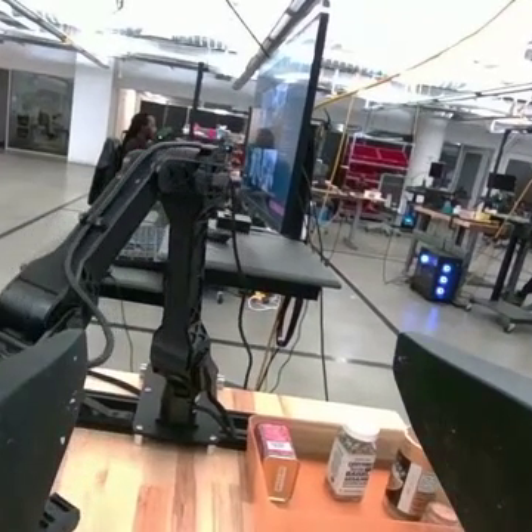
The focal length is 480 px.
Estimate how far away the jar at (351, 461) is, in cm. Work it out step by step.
True size ≈ 10.9 cm
Edge pixels: (342, 500), (361, 421)
Size in pixels = √((361 - 342)² + (500 - 421)²) = 81 px
Distance = focal length · true size / size in pixels = 480 · 10.9 / 81 = 64.6 cm
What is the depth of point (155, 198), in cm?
51.7
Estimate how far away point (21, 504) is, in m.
0.078
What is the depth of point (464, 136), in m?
4.909
